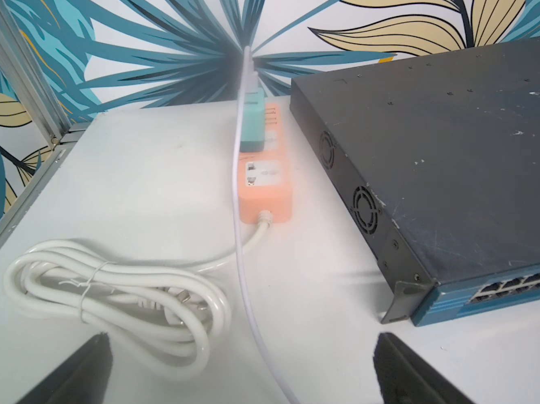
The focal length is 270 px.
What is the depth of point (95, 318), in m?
0.18
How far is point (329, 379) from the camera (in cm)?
16.2
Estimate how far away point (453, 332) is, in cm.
17.4
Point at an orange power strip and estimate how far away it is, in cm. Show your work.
Pixel: (264, 168)
Edge pixels: (239, 165), (288, 162)
Size in the image = √((288 − 239)² + (165 − 162)²) = 49 px
Real size ≈ 4.7 cm
Distance from the camera = focal length × real size / size in the image = 270 × 4.7 / 49 = 25.9 cm
